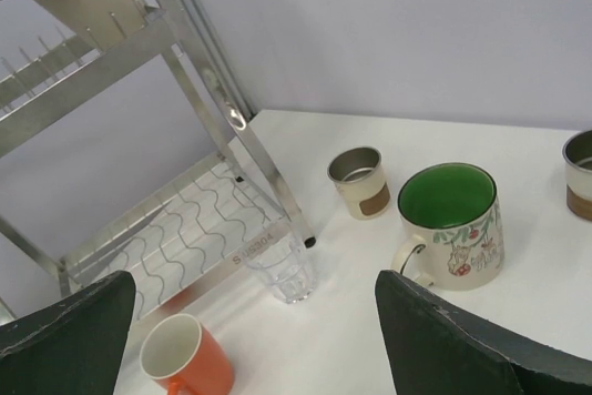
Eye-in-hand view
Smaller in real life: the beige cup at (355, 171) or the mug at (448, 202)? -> the beige cup
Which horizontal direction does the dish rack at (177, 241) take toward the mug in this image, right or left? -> right
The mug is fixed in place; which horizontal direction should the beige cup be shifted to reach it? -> right
